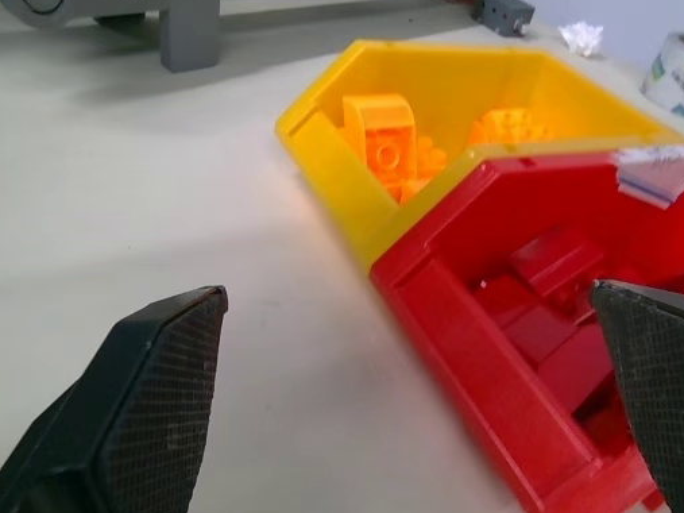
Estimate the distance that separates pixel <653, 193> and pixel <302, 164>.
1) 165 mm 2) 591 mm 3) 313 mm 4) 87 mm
1
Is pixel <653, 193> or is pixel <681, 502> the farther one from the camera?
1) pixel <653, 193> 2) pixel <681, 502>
1
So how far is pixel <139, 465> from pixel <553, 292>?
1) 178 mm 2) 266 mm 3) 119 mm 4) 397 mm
1
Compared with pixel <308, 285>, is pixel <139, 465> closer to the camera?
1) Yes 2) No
1
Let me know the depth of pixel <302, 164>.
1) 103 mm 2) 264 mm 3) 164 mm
2
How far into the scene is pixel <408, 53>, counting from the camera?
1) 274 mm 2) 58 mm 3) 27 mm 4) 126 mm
1
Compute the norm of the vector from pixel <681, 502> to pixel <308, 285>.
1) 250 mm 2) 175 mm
2
